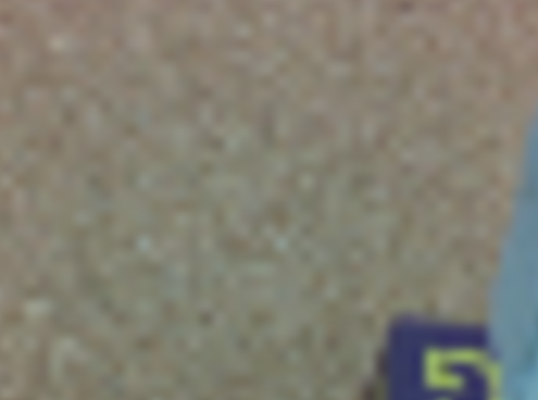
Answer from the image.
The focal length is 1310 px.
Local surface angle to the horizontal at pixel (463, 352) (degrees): 1
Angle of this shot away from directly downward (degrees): 42
